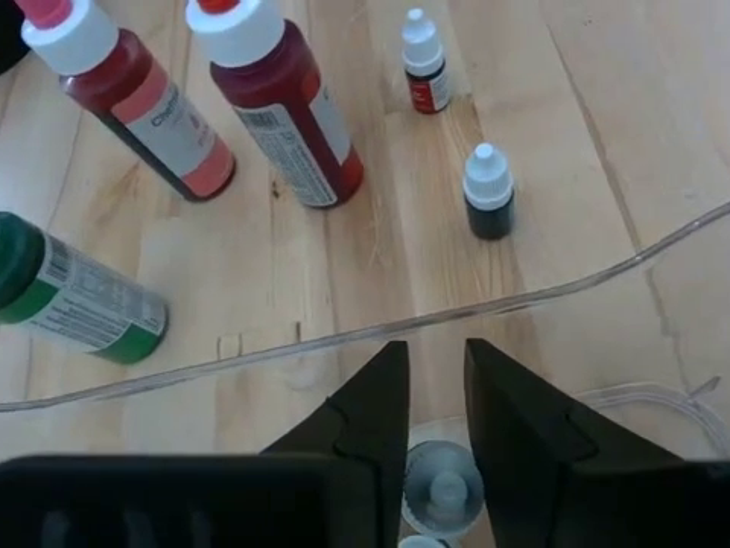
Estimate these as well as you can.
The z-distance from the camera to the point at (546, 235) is 20 centimetres.
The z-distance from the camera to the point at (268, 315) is 22 centimetres.
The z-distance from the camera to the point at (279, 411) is 20 centimetres.
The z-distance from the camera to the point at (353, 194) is 23 centimetres.
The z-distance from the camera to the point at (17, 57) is 36 centimetres.
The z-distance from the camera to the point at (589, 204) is 20 centimetres.
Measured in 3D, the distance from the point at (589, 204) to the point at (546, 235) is 2 centimetres.
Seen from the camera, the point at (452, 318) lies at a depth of 19 centimetres.
